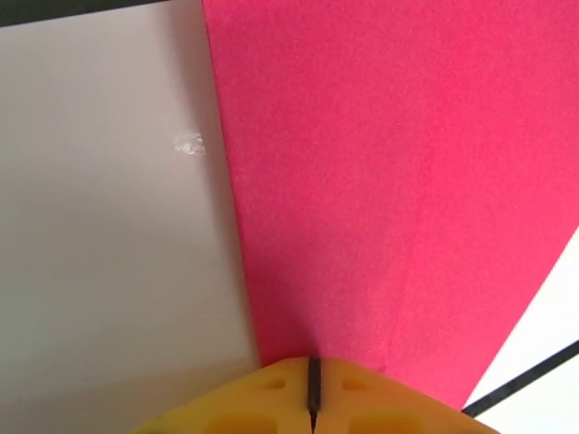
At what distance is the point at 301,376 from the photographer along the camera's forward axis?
0.269 ft

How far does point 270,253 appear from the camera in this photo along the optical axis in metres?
0.082

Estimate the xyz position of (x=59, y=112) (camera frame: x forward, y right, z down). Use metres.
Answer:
(0.068, -0.032, -0.014)

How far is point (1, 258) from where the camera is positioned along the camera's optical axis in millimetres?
68

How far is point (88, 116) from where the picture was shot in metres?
0.069

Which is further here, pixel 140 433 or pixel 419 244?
pixel 419 244

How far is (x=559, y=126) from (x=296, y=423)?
0.088m

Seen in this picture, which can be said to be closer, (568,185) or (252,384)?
(252,384)

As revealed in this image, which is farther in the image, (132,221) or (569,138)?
(569,138)

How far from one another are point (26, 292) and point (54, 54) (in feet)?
0.109

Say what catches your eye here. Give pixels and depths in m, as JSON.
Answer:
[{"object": "paper", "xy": [408, 128], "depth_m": 0.089}]

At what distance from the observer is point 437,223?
0.097 metres

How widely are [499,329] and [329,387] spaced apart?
5.3 cm

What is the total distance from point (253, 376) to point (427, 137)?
53 millimetres

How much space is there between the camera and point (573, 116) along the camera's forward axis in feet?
0.360

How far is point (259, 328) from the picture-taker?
84 millimetres

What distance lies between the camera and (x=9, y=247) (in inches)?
2.69

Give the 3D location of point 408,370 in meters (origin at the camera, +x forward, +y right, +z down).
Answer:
(0.101, 0.025, 0.032)
